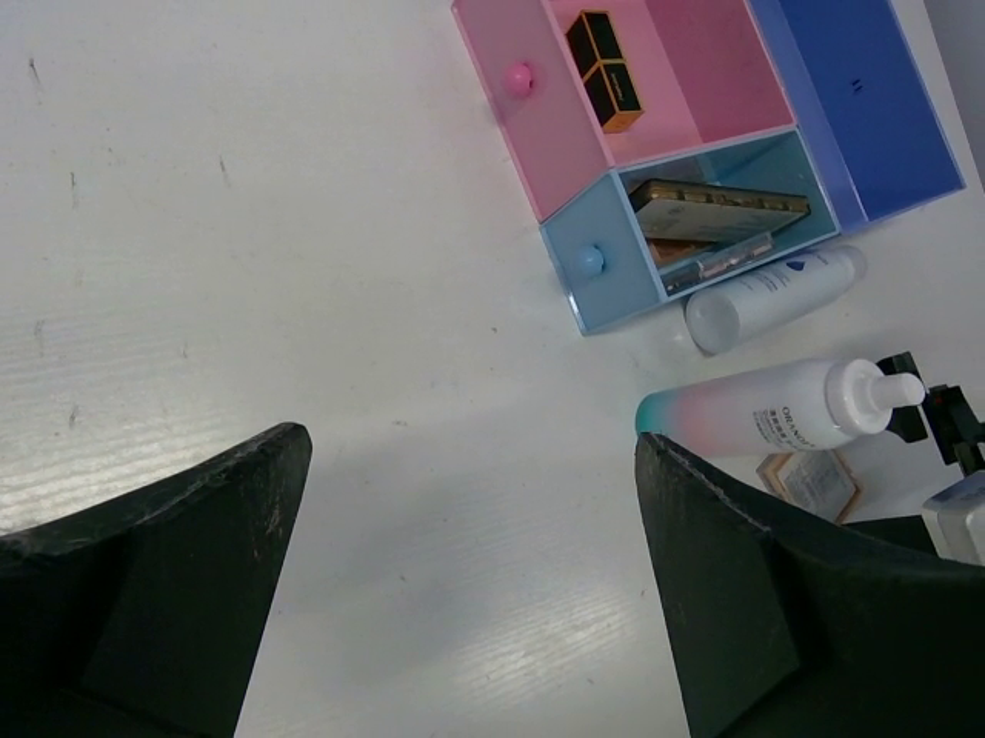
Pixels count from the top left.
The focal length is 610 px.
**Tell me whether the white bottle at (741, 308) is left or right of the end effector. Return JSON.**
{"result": "right"}

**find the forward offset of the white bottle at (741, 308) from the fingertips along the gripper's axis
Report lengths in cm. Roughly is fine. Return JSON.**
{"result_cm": 19}

